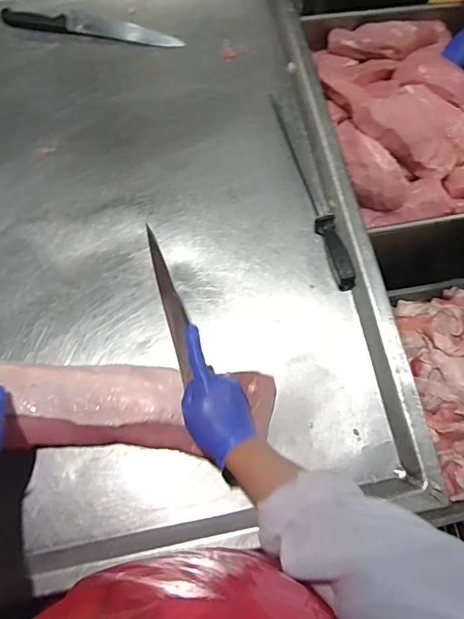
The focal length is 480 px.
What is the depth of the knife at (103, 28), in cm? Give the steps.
Opposite edges: (0, 15), (183, 41)
True size parallel to the image plane: about 37.5 cm
Apparent size = sqrt((183 - 0)^2 + (41 - 15)^2) = 185 px
Depth = focal length * true size / apparent size = 480 * 37.5 / 185 = 97.3 cm
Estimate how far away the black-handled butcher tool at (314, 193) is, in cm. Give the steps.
Opposite edges: (273, 94), (349, 290)
True size parallel to the image plane: about 35.9 cm
Apparent size = sqrt((349 - 273)^2 + (290 - 94)^2) = 210 px
Depth = focal length * true size / apparent size = 480 * 35.9 / 210 = 82.1 cm
